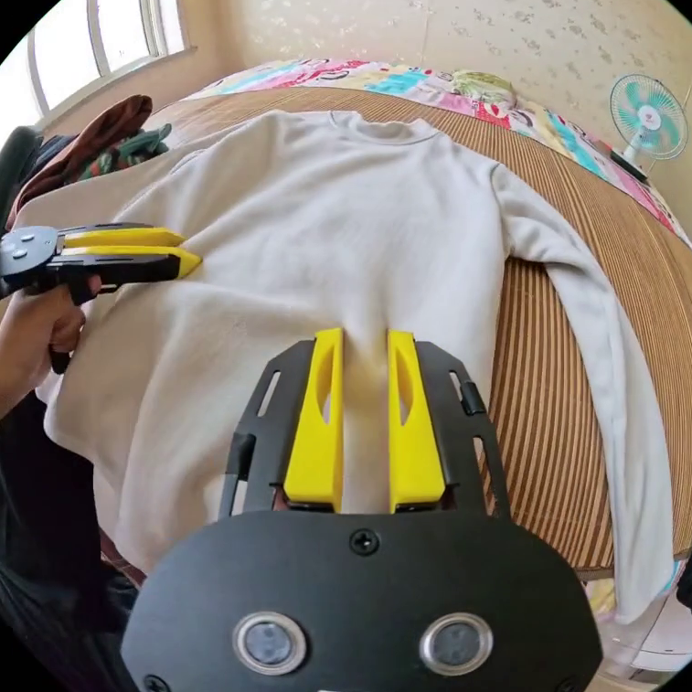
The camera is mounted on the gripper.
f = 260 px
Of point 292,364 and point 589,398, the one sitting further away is point 589,398.
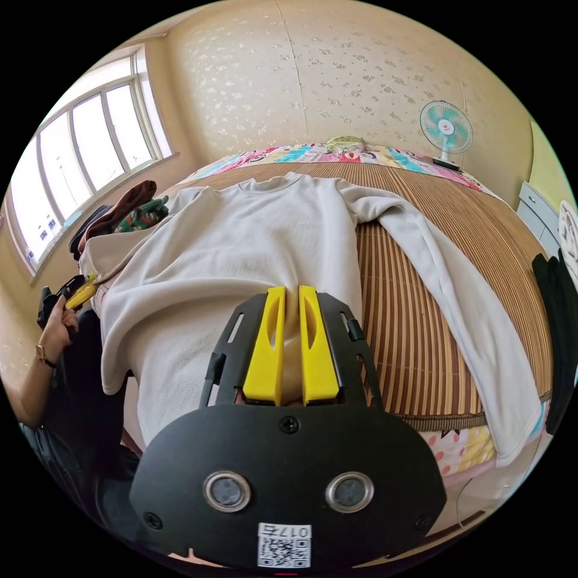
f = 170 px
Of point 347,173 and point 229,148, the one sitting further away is point 229,148.
